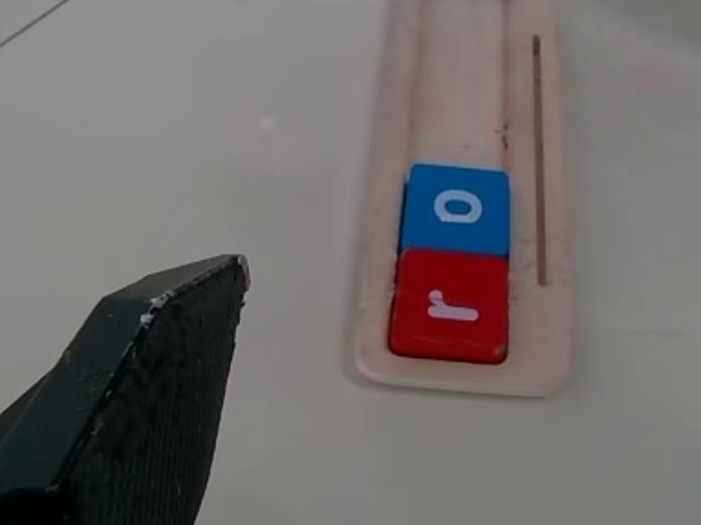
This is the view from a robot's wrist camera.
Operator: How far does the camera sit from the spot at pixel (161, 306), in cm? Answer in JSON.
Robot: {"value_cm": 7.7}
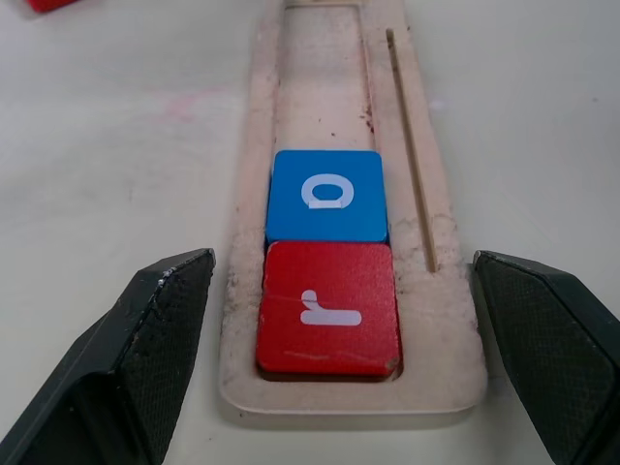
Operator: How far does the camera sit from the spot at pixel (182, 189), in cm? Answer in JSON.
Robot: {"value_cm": 11.5}
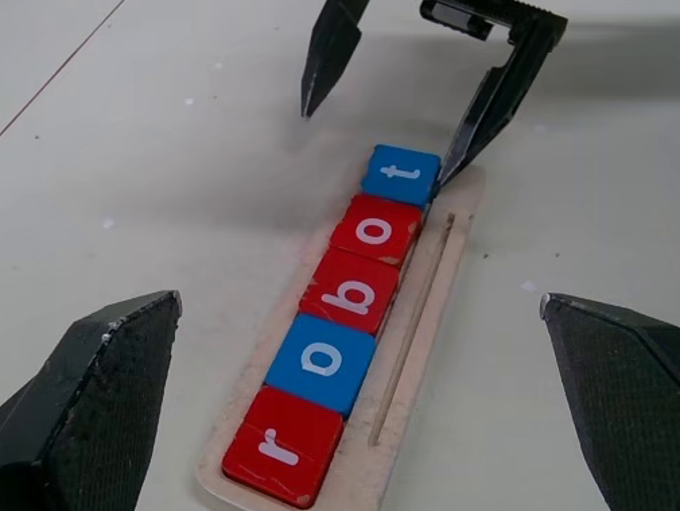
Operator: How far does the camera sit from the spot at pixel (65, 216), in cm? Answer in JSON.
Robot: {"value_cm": 23.9}
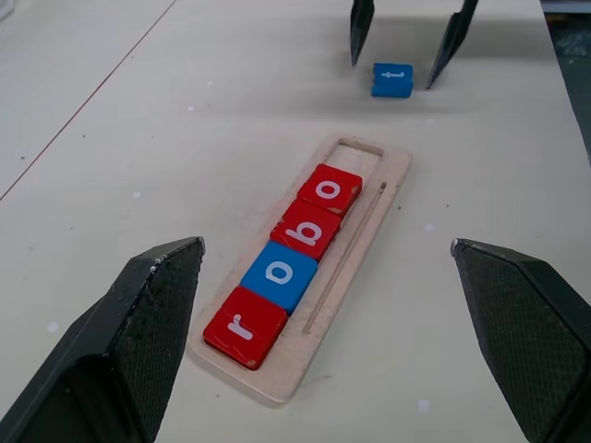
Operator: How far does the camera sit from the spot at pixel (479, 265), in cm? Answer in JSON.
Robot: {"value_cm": 9.0}
